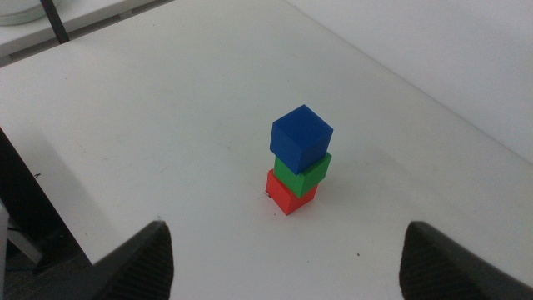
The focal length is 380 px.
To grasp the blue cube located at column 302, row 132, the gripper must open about 2.7 inches.
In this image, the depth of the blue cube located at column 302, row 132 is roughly 16.7 inches.
